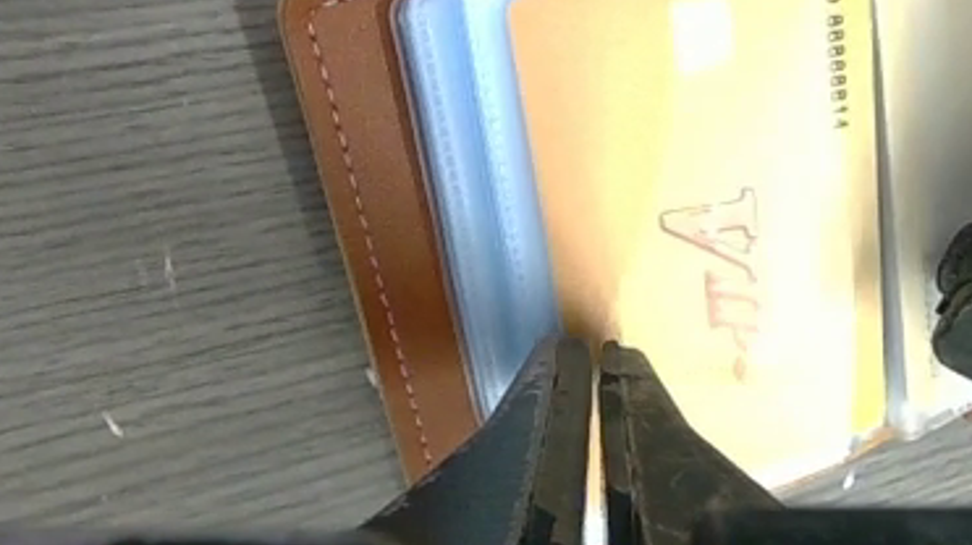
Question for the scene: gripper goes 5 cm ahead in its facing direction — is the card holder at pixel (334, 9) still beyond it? no
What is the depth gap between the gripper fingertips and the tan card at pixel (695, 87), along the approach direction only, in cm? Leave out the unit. 2.8
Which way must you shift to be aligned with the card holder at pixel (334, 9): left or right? left
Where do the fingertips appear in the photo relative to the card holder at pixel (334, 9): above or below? below
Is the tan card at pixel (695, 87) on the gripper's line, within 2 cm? no
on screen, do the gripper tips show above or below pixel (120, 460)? above
